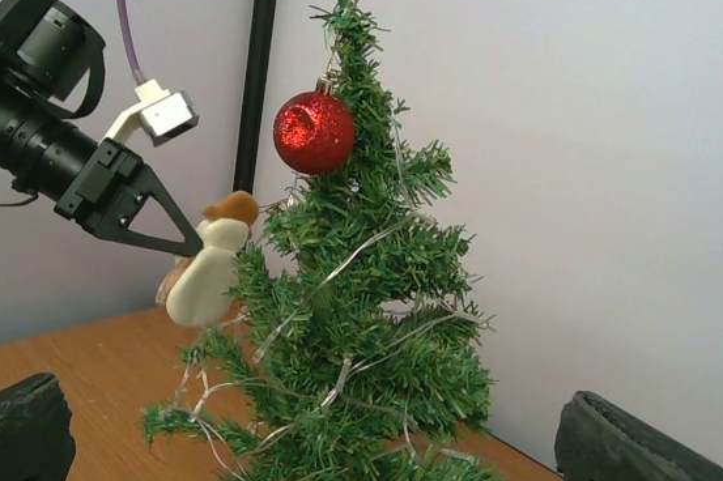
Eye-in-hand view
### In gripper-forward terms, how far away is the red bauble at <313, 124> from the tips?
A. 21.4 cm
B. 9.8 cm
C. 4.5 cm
A.

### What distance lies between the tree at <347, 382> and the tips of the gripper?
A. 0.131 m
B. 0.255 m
B.

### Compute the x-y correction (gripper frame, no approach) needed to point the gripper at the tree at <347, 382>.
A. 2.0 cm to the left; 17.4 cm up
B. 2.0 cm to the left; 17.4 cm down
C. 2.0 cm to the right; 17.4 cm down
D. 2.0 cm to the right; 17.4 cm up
C.

